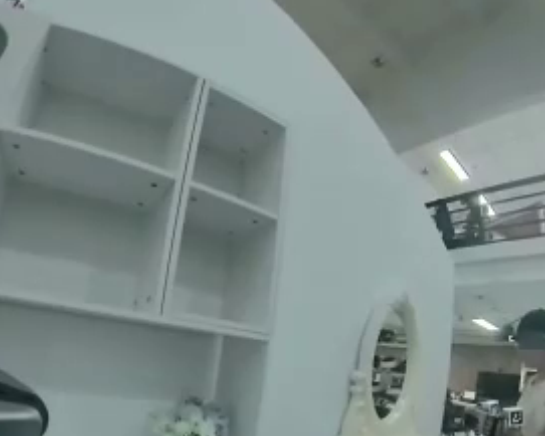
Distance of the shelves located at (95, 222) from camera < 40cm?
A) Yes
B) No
B) No
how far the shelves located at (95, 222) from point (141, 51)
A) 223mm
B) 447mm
B) 447mm
